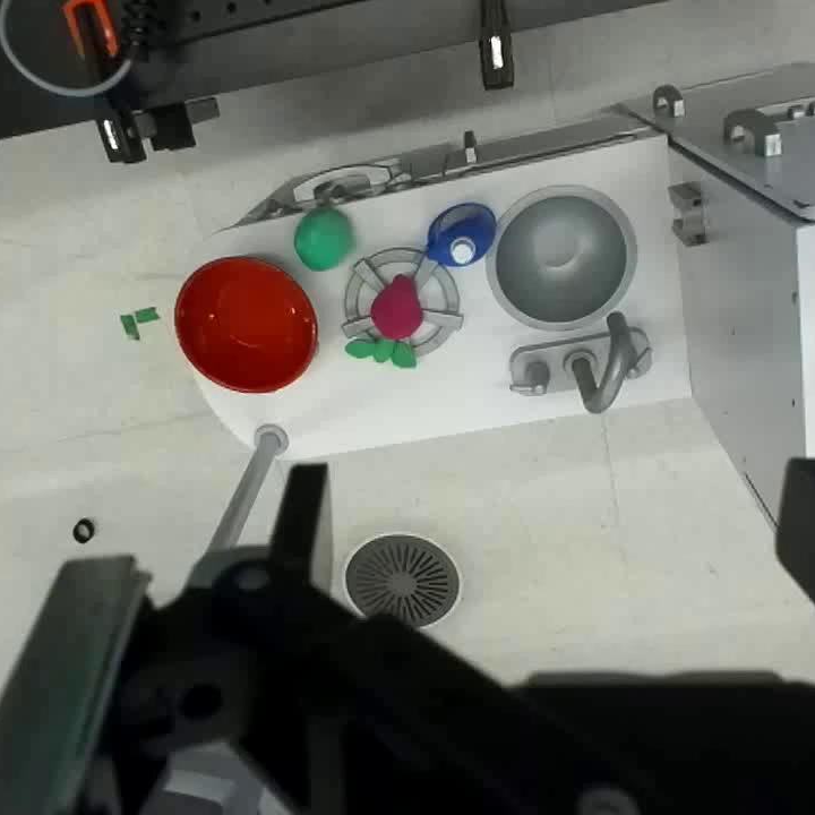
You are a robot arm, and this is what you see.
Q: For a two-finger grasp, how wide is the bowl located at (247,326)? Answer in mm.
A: Approx. 157 mm
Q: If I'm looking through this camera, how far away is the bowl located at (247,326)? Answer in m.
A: Approx. 0.958 m
